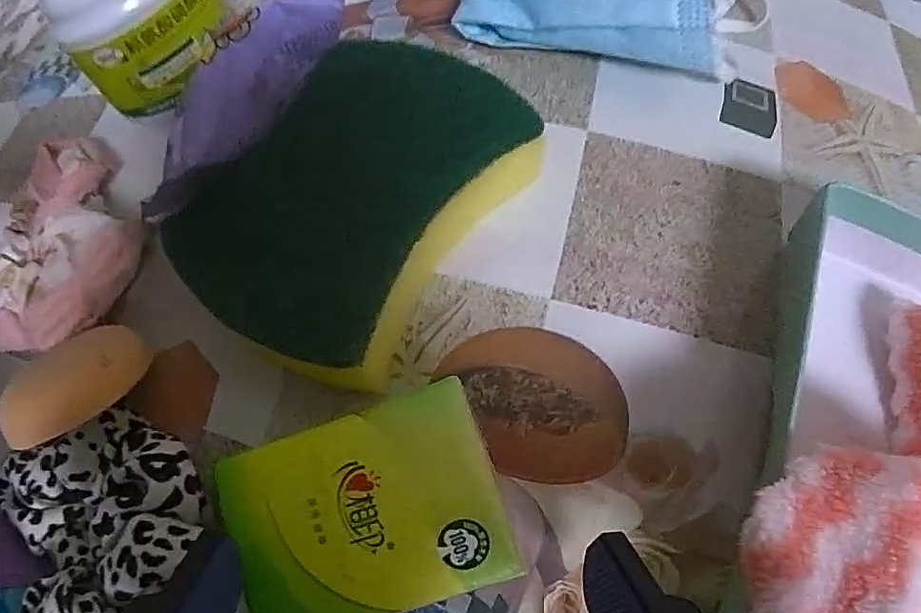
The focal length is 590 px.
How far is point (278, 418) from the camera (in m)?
0.160
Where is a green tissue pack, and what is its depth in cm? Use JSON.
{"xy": [366, 516], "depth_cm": 12.4}
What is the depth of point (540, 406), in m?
0.148
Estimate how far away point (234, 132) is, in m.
0.149
